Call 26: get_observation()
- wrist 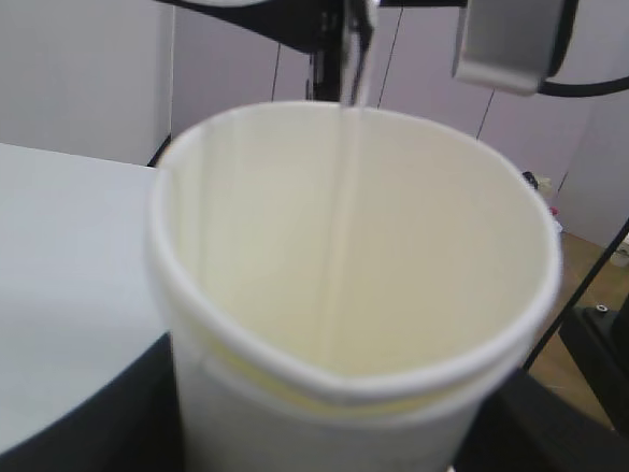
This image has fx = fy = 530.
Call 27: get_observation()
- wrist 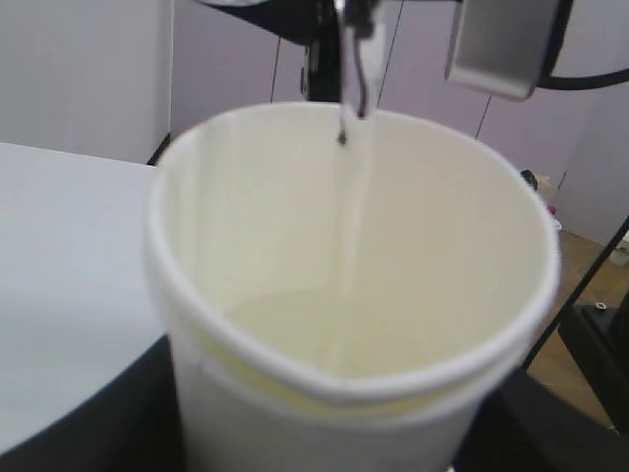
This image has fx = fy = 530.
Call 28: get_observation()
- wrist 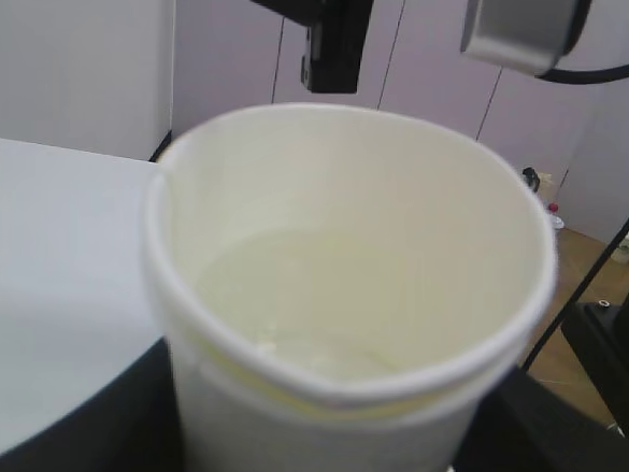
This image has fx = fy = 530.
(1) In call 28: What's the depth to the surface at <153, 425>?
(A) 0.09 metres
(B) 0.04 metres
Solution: (A)
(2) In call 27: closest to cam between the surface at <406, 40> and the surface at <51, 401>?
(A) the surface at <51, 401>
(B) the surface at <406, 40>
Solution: (A)
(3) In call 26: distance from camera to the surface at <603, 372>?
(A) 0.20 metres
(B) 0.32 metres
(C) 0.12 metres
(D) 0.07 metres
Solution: (B)
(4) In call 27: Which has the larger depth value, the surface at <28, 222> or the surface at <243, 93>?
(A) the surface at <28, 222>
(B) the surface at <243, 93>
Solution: (B)
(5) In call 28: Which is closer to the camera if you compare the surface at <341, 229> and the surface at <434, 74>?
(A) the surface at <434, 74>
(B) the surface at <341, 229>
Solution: (B)
